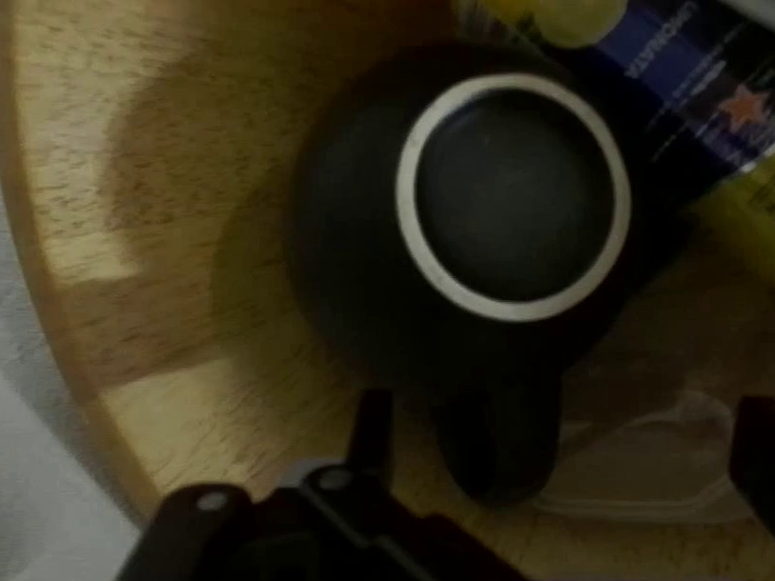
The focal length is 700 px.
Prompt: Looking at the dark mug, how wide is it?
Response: 9.0 cm

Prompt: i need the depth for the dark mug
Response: 17.3 cm

